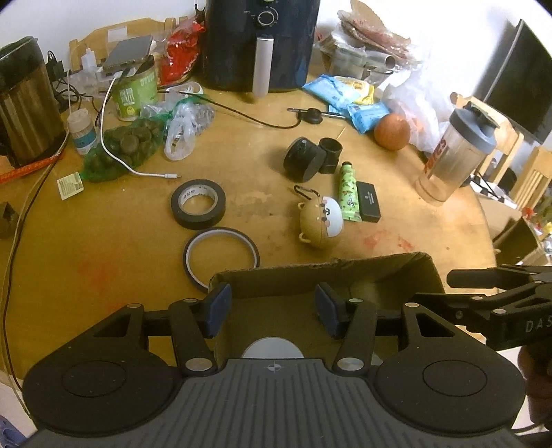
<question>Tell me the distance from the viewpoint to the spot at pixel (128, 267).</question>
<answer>243 millimetres</answer>
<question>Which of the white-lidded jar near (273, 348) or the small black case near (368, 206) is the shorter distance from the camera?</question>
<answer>The white-lidded jar</answer>
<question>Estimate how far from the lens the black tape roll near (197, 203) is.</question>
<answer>302 millimetres</answer>
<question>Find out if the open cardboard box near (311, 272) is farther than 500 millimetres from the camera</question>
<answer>No</answer>
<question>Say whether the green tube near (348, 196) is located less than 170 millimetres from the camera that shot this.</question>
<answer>No</answer>
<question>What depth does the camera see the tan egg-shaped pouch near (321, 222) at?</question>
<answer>275 millimetres</answer>
